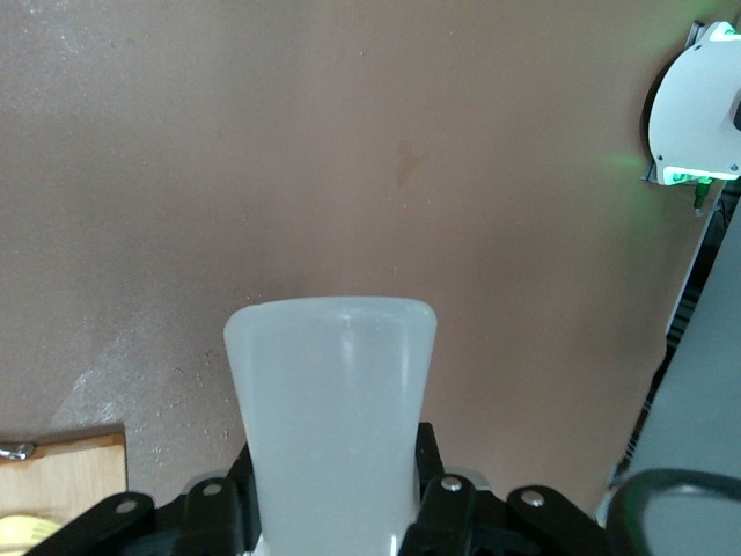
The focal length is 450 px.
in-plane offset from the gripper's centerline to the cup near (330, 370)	0.1 inches left / 1.3 inches up
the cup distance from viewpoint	5.5 inches
